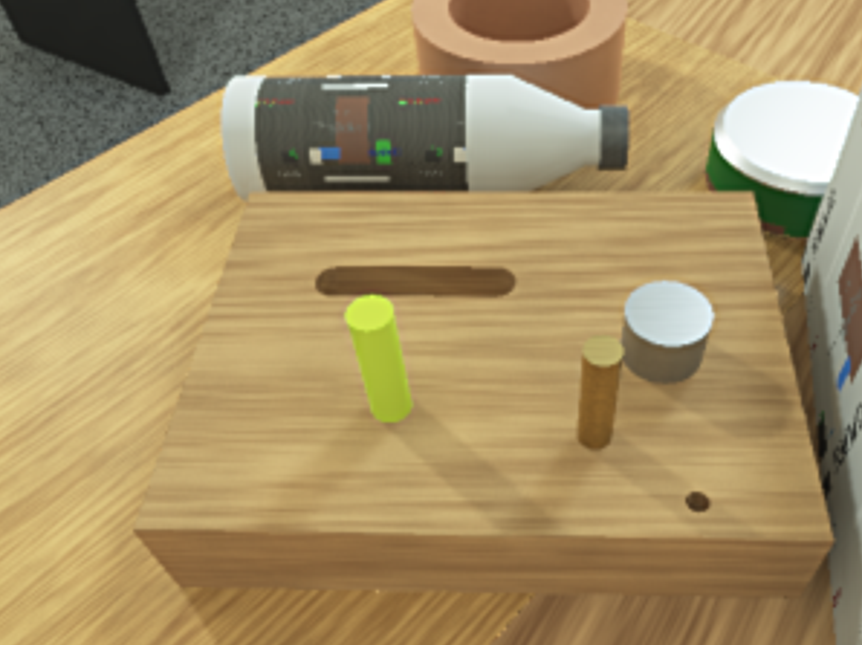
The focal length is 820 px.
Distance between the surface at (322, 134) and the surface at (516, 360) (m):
0.155 metres
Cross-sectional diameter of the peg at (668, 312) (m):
0.029 metres
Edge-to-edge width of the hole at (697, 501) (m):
0.008 metres
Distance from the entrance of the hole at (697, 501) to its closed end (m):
0.007 metres
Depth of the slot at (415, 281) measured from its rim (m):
0.016 metres
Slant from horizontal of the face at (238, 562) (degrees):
90 deg
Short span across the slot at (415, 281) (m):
0.016 metres
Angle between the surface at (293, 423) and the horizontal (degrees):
0 deg
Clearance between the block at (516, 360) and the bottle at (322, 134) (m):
0.025 metres
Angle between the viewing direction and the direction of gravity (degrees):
42 deg
